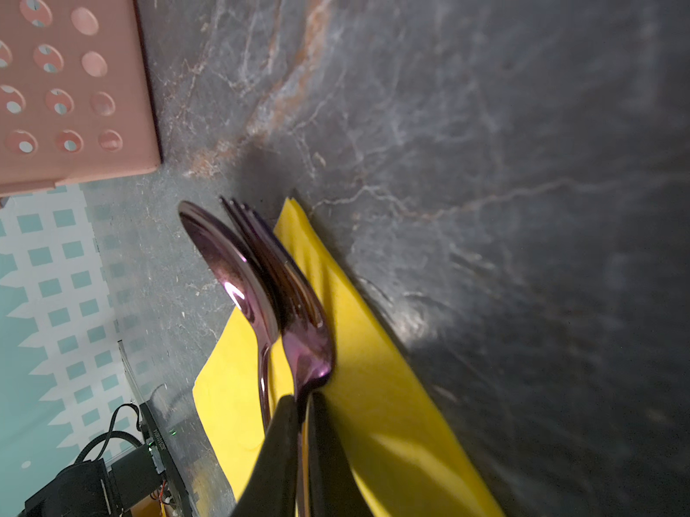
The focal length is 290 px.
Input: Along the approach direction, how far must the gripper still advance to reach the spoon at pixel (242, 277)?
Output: 1.2 cm more.
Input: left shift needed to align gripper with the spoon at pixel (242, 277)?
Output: yes
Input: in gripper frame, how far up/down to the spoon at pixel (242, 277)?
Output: Move the gripper 4.2 cm up.
